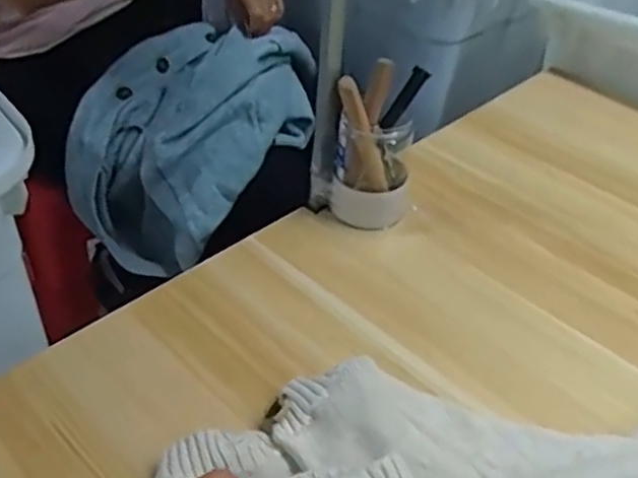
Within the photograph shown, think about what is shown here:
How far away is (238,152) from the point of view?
1.04m

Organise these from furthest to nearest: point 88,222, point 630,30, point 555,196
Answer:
point 88,222, point 630,30, point 555,196

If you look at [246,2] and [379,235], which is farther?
[246,2]

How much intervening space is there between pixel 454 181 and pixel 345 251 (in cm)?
15.8

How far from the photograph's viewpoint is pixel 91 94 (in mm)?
1033

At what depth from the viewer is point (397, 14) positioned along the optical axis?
1134 mm

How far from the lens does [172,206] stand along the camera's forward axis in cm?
105.7

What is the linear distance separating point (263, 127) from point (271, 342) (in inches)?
19.21

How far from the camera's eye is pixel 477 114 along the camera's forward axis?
92.0 centimetres

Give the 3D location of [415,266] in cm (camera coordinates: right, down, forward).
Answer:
(10.0, 3.0, 71.5)

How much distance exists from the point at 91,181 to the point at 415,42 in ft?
1.88

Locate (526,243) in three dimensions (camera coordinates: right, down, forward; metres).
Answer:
(0.219, 0.005, 0.731)

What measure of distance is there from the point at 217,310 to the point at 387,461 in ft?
0.81

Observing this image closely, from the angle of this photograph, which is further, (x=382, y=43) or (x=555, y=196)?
(x=382, y=43)

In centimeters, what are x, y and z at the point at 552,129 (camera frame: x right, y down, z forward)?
(30.8, -14.4, 92.8)

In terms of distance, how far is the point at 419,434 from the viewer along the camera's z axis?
493 mm

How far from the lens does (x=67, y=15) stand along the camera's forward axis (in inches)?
37.88

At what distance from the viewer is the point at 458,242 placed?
71.7 cm

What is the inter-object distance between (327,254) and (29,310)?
36.4cm

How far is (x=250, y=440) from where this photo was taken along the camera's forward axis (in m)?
0.49

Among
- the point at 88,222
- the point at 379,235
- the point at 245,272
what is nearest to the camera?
the point at 245,272

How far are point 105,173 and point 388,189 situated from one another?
1.649ft

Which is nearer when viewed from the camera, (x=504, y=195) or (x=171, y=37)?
(x=504, y=195)
